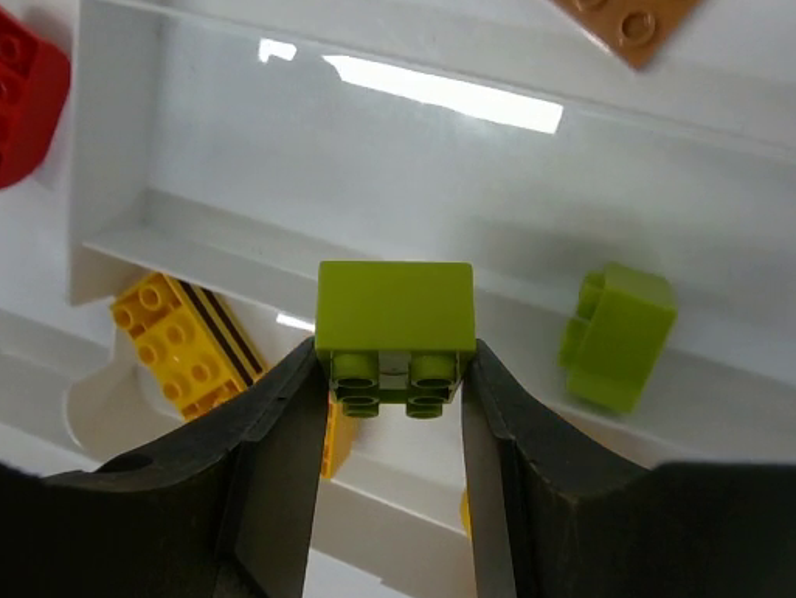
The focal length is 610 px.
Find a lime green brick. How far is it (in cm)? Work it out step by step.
Pixel: (616, 333)
Opposite edges: (571, 320), (660, 352)
Size in the image = √((660 − 571)² + (352 − 320)²) = 95 px
True size ≈ 2.6 cm
Depth = focal length × true size ÷ size in the image = 610 × 2.6 ÷ 95 = 16.7 cm
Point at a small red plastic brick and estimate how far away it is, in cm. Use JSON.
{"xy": [3, 104], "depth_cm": 22.0}
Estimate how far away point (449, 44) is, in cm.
18.5
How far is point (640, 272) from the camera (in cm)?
18.2
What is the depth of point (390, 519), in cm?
23.1
